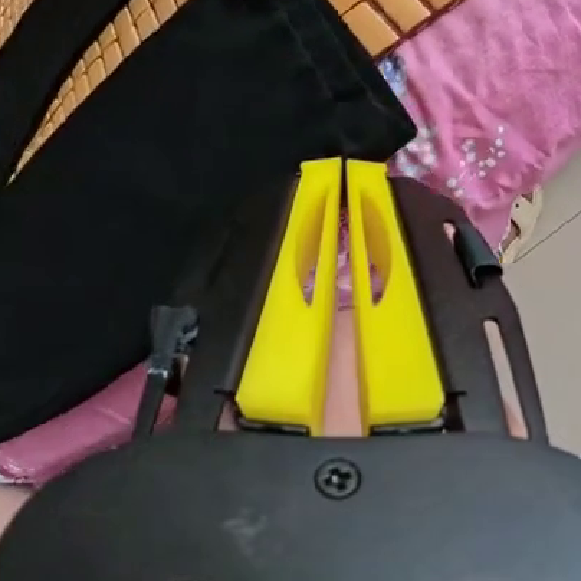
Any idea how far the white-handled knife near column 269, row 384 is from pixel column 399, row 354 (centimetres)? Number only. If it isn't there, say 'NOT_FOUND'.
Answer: NOT_FOUND
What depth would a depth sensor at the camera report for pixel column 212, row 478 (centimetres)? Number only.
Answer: 5.6
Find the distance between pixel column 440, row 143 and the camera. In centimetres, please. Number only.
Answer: 19.3
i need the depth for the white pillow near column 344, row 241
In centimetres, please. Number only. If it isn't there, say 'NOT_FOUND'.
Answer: NOT_FOUND
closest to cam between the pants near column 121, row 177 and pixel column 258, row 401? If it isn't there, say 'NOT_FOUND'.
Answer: pixel column 258, row 401
